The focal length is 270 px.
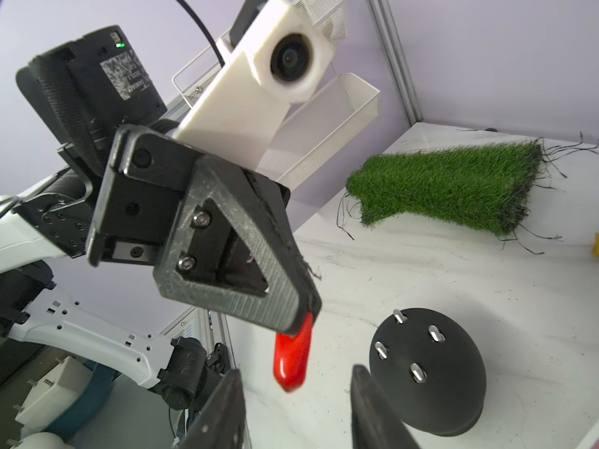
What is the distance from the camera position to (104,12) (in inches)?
19.24

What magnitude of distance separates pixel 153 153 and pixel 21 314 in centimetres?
38.5

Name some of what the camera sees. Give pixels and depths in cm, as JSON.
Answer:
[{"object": "single red sleeve", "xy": [292, 359], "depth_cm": 8.9}]

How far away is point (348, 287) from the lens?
0.528m

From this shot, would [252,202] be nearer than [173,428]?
Yes

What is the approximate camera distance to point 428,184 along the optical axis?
1.634 ft

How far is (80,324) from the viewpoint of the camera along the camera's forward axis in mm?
374

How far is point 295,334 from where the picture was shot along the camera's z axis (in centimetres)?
9.1

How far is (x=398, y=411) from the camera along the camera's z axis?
0.288 metres

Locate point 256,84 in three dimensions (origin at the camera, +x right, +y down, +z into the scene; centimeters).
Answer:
(-2.1, -6.4, 13.5)

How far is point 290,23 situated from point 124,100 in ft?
0.377

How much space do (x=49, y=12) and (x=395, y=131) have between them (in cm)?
80.2

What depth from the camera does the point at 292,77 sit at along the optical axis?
131mm

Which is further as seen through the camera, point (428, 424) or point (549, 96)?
point (549, 96)

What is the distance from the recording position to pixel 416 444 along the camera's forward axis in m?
0.063

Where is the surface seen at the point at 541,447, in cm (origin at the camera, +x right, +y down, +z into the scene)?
(23.7, 20.4, 27.3)

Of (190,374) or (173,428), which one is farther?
(173,428)

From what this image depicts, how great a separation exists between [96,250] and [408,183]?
51.0cm
